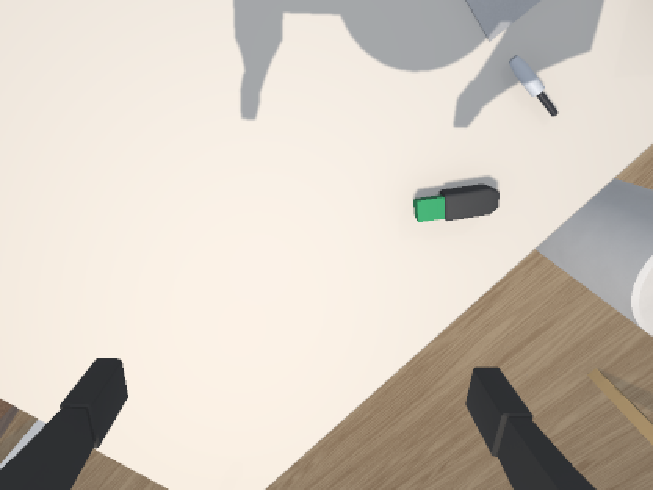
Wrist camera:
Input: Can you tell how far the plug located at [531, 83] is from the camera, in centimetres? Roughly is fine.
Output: 25
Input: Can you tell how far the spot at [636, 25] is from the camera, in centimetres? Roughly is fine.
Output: 25
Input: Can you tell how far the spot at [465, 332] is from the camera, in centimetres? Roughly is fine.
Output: 129
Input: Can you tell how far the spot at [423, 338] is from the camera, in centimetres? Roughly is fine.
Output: 32
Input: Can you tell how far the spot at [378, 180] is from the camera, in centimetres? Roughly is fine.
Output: 28
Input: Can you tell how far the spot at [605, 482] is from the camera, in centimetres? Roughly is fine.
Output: 152
